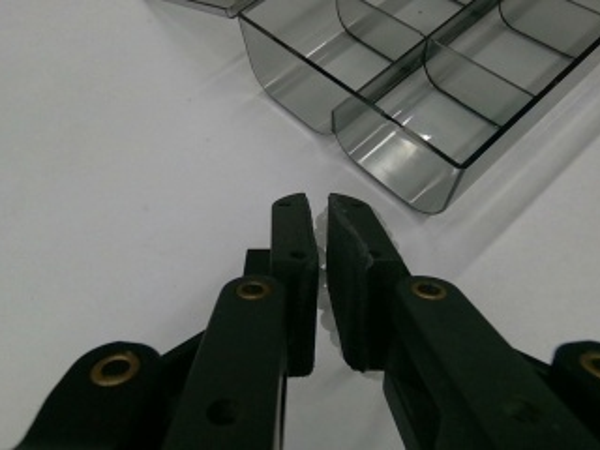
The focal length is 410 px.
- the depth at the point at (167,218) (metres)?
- I'd say 0.188 m.
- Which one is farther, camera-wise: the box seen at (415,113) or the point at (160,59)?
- The point at (160,59).
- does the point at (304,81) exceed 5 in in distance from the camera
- Yes.
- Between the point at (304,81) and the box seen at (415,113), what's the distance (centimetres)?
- My estimate is 5.9 cm.
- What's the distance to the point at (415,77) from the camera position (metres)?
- It's roughly 0.207 m from the lens.
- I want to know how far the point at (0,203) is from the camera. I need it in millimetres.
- 200 mm from the camera.
